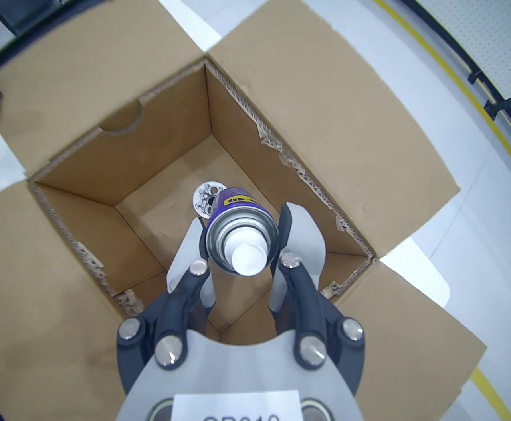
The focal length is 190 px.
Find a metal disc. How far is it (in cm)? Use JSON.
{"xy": [203, 196], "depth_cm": 29.3}
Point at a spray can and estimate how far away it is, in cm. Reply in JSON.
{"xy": [241, 232], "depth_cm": 10.1}
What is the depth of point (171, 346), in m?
0.061
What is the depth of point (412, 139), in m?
0.197
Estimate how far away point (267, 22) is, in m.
0.203
